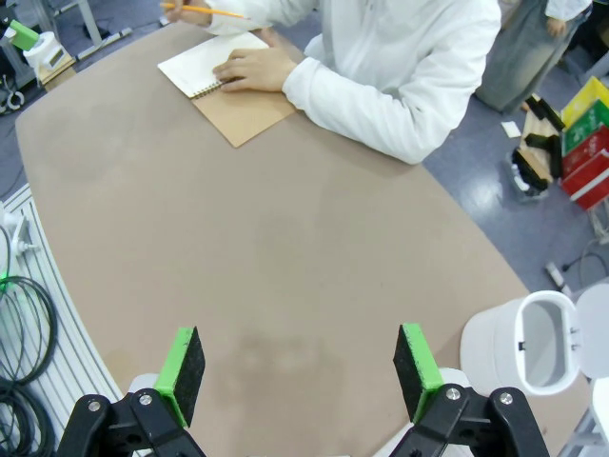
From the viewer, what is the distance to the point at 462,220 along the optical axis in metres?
0.544

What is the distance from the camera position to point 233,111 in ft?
1.874

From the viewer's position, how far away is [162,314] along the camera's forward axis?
0.441 metres

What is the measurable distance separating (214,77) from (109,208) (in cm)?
31.0

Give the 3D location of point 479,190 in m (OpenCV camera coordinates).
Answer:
(0.928, -0.256, 1.670)

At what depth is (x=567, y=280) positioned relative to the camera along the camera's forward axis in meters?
1.546

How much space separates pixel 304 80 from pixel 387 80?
0.176m

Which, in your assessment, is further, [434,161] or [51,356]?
[434,161]

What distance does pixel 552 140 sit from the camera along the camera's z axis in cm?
178.9

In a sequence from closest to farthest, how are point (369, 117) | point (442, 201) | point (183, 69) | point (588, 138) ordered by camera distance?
point (369, 117) → point (442, 201) → point (183, 69) → point (588, 138)

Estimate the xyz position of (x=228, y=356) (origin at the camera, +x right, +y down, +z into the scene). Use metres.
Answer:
(-0.100, 0.155, 0.432)

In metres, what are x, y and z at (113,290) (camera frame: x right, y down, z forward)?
(-0.275, 0.075, 0.444)

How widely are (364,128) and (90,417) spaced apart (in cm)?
52.3

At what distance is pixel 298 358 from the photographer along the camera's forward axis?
1.445 feet

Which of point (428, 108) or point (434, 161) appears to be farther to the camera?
point (434, 161)

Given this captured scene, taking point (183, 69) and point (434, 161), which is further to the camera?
point (434, 161)

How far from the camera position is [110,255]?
18.14 inches

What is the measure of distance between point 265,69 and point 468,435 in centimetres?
60.6

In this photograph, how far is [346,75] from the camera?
2.126 feet

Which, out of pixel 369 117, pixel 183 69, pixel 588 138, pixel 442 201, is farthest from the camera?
pixel 588 138

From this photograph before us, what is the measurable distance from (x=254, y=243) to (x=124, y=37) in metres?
2.226

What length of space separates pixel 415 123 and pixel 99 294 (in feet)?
1.794

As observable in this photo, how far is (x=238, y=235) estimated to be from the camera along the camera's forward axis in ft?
1.619
